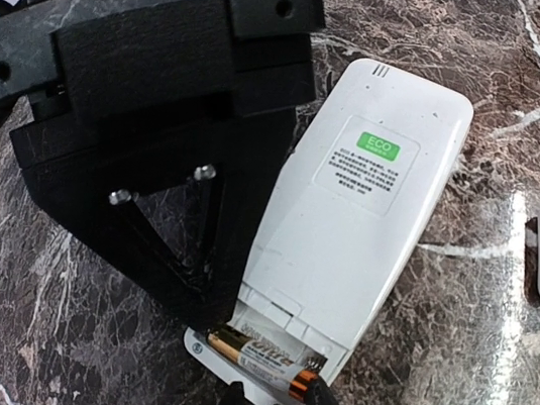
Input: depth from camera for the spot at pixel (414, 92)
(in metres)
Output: 0.121 metres.
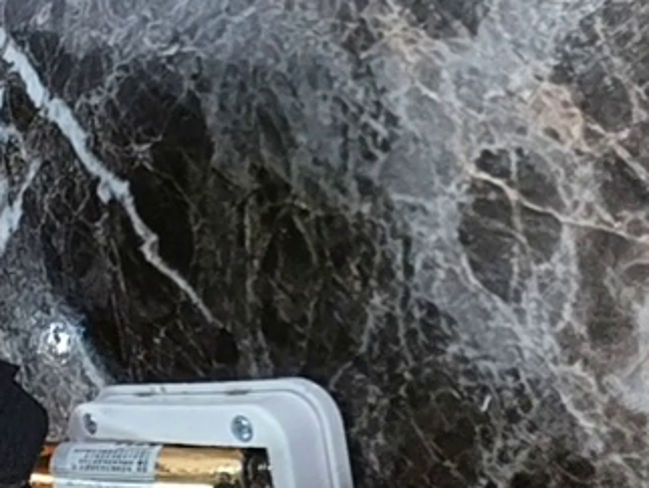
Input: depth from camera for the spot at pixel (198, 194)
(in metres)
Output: 0.120 metres.
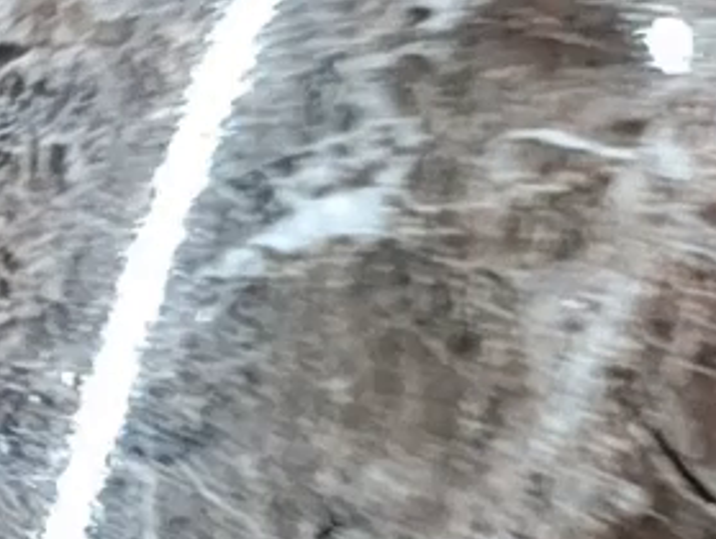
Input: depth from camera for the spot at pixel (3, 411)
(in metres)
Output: 0.131 metres.
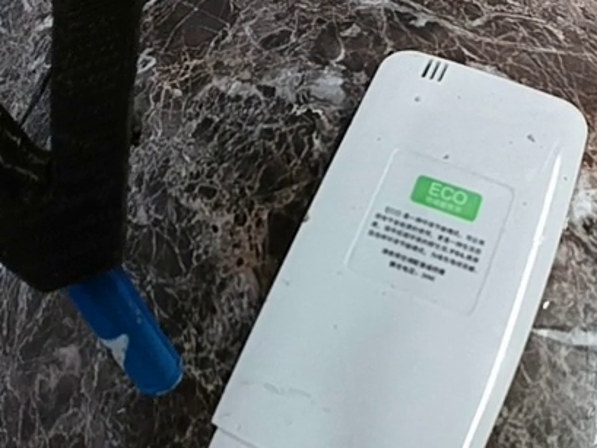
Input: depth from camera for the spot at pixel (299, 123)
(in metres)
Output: 0.144 metres.
